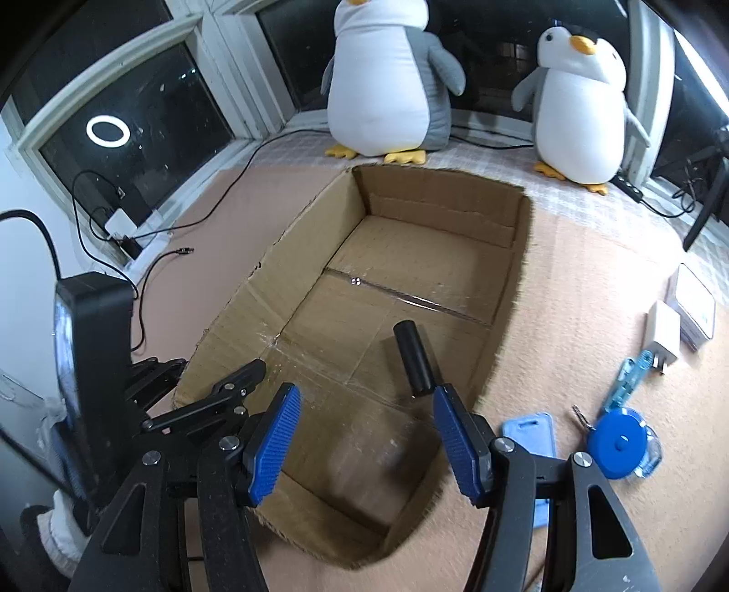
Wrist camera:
pixel of the black cylinder	(413, 360)
the cardboard box at (410, 255) depth	23.8 centimetres
3D dist the spot at pixel (311, 194) to the spot at pixel (295, 301)	17.3 centimetres
